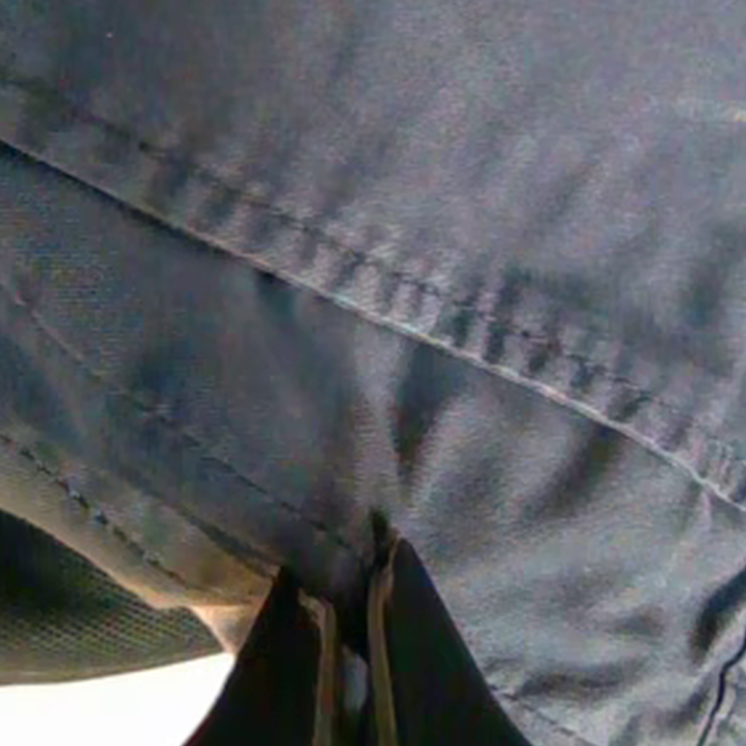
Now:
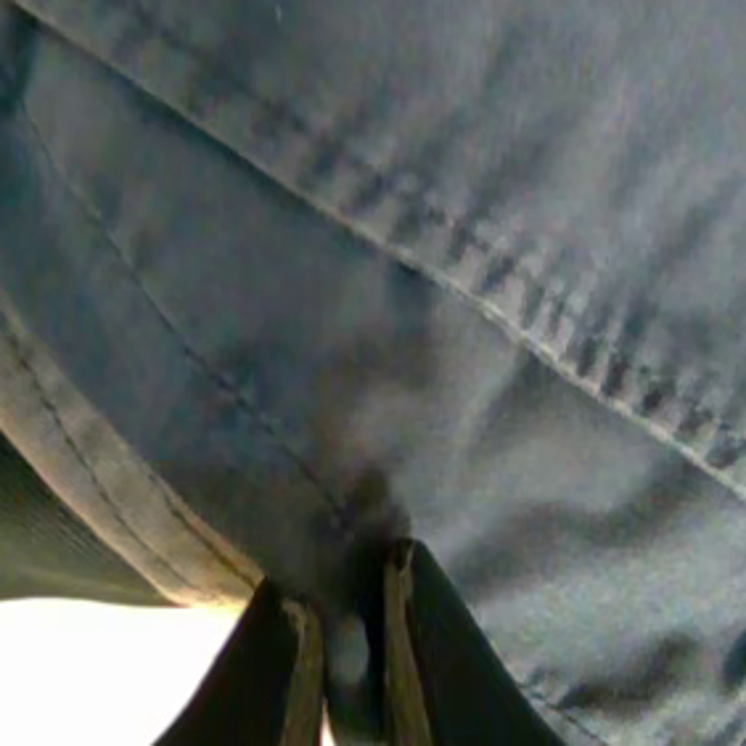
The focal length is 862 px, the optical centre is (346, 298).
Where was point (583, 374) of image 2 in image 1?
[460, 346]
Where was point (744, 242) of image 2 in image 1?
[619, 192]
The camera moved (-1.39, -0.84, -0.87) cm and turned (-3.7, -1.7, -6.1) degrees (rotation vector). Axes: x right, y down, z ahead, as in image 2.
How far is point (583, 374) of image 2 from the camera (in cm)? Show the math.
Match in image 1: (460, 346)
Lens distortion: small
With the camera's turn undone = (460, 346) rotated by (3.7, 1.7, 6.1) degrees = (483, 304)
Shift in x = 483 − 583 = -100 px
Pixels from centre = 483 − 346 = 137 px
Depth = (focal length × move right − pixels from centre × move ahead) ÷ shift = (862 × (-1.39) − 137 × (-0.87)) ÷ (-100) = (-1198.18 − (-119.19)) ÷ (-100) = -1078.99 ÷ (-100) = 10.8 cm
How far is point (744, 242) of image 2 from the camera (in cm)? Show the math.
Match in image 1: (619, 192)
Lens distortion: small
With the camera's turn undone = (619, 192) rotated by (3.7, 1.7, 6.1) degrees = (663, 165)
Shift in x = 663 − 744 = -81 px
Pixels from centre = 663 − 346 = 317 px
Depth = (focal length × move right − pixels from centre × move ahead) ÷ shift = (862 × (-1.39) − 317 × (-0.87)) ÷ (-81) = (-1198.18 − (-275.79)) ÷ (-81) = -922.39 ÷ (-81) = 11.4 cm
